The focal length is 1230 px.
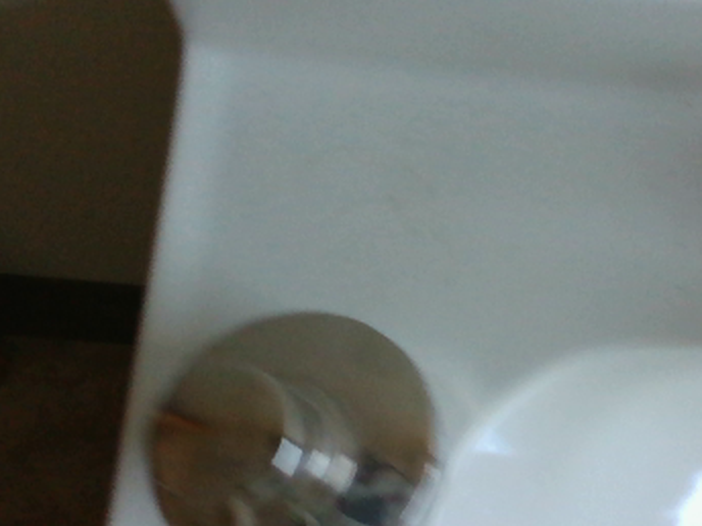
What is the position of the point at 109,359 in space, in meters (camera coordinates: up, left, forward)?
(-0.104, 0.258, 1.339)

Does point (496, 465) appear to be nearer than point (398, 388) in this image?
No

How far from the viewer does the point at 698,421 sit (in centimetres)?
41.7

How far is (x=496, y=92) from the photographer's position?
411mm

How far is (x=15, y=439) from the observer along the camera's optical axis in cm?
133.3

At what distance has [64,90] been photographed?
0.622m

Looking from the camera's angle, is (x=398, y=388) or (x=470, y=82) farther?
(x=470, y=82)

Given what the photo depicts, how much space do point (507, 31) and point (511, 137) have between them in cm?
3.5

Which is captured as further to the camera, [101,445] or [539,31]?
[101,445]

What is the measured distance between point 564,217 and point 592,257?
1.6cm

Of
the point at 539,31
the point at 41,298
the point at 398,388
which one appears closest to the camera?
the point at 398,388

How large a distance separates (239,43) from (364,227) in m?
0.074

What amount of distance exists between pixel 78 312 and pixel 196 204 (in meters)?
0.940

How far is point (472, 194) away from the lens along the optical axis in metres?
0.407

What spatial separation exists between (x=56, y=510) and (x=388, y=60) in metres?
1.009

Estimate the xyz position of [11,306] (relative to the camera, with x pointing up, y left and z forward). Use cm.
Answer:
(-4.7, 35.4, 132.2)

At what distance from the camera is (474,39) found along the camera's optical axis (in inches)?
15.71

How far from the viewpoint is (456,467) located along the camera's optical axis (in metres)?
0.397

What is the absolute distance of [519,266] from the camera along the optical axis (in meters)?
0.402

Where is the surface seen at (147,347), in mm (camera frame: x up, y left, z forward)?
(-28, 66, 407)

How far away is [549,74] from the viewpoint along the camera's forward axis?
407 mm

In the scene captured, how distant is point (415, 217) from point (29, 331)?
98.3 centimetres

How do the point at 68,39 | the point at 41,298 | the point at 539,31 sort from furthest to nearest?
1. the point at 41,298
2. the point at 68,39
3. the point at 539,31
